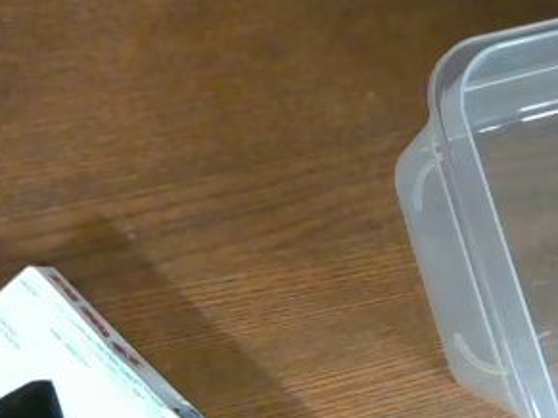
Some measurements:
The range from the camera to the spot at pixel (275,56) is 275 millimeters.
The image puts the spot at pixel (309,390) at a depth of 252 millimeters.
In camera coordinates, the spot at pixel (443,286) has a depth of 256 millimeters.
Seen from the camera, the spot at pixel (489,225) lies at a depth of 170 millimeters.
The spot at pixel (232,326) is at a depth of 255 millimeters.
